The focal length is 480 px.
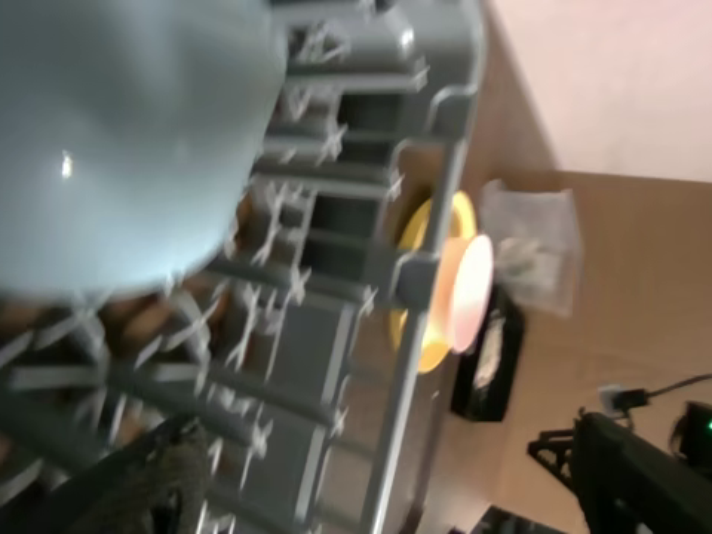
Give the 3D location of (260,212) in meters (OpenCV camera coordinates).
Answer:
(-0.052, -0.030, 0.268)

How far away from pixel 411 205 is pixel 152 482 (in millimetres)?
380

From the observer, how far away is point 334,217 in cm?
29.1

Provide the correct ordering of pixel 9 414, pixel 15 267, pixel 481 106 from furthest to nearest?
pixel 481 106
pixel 9 414
pixel 15 267

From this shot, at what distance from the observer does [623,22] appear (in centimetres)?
52.0

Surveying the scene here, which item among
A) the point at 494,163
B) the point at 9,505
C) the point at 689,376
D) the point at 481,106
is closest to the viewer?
the point at 9,505

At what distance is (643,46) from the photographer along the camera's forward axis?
55.7 centimetres

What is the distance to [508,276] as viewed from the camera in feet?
2.322

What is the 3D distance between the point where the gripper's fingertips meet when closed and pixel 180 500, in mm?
42

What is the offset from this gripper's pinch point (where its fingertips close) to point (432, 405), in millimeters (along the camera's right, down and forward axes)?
(90, 138, 498)

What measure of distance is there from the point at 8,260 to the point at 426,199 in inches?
16.40

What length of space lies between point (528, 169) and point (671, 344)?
1.744 feet

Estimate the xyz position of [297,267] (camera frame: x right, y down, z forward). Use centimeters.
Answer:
(-3.5, 0.0, 29.7)

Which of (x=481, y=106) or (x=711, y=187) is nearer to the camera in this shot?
(x=481, y=106)

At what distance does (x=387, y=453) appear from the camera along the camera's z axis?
251 mm

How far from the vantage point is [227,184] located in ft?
0.344

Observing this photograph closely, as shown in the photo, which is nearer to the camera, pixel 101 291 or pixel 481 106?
pixel 101 291

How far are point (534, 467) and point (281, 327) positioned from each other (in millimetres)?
1033

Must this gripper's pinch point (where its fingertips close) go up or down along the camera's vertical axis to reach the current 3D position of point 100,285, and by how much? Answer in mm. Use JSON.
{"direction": "up", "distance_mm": 31}

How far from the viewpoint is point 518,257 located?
2.304 ft

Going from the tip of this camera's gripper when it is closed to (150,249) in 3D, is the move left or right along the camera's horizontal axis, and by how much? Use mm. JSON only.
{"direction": "left", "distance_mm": 43}

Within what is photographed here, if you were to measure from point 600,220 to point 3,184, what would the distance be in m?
1.189

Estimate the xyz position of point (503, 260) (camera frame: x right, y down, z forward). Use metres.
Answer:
(0.219, -0.010, 0.701)

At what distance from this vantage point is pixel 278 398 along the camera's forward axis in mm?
225

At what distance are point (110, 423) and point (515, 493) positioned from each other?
3.746ft

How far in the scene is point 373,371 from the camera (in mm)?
270
